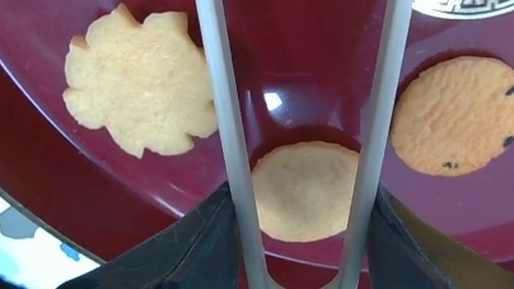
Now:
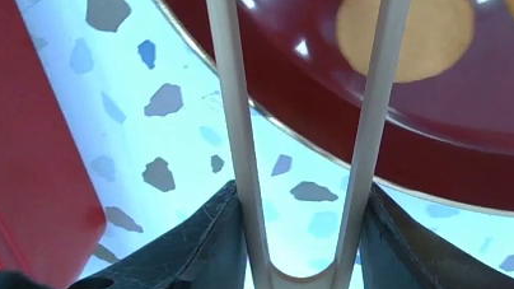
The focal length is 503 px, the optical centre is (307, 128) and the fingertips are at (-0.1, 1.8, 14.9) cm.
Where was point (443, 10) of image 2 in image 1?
[345, 174]
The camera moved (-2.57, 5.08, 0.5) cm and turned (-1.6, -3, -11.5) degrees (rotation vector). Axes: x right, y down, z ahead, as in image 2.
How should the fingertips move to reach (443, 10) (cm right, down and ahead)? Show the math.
Same point in image 1: (345, 174)
Lens distortion: small
Without the rotation = (345, 174) rotated by (1.6, 3, 11.5) degrees = (363, 169)
Parallax in y = 169 − 10 = 159 px
Pixels from centre = 169 − 128 = 41 px
Depth = (focal length × move down − pixels from centre × move ahead) ÷ parallax = (503 × 5.08 − 41 × 0.5) ÷ 159 = (2555.24 − 20.5) ÷ 159 = 2534.74 ÷ 159 = 15.9 cm
Right of the camera = (x − centre x) × depth ÷ focal length = (443 − 307) × 15.9 ÷ 503 = 4.3 cm
Down from the camera = (y − centre y) × depth ÷ focal length = (10 − 128) × 15.9 ÷ 503 = -3.7 cm
Offset = (right, down, depth) − fingertips = (4.3, -3.7, 15.9) − (-0.1, 1.8, 14.9) = (4.4, -5.5, 1.0) cm
If I closed now, would that point be between the fingertips? no
